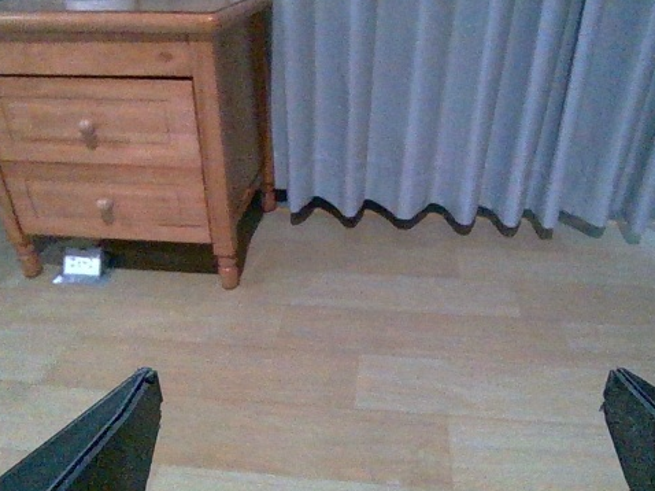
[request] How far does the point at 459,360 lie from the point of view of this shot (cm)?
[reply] ~91 centimetres
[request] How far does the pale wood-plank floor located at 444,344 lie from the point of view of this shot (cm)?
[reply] ~94 centimetres
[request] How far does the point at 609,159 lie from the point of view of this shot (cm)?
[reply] ~109 centimetres
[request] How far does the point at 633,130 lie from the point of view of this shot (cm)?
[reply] ~106 centimetres
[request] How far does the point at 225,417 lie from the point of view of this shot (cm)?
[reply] ~80 centimetres
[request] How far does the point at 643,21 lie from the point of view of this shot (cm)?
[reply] ~97 centimetres
